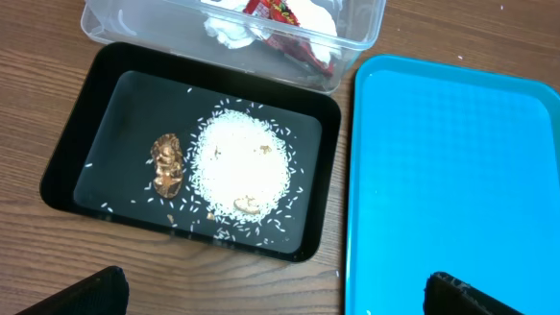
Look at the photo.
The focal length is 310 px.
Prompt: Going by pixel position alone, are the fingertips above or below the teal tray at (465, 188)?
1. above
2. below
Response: 2

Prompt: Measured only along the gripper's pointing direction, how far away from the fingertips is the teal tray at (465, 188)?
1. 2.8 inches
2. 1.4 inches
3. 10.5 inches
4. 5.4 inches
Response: 3

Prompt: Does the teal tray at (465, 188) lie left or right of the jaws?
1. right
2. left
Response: 1

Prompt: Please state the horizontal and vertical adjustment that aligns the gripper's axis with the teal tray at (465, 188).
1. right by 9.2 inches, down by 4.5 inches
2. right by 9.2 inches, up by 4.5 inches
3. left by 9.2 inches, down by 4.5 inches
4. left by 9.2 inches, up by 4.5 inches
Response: 1

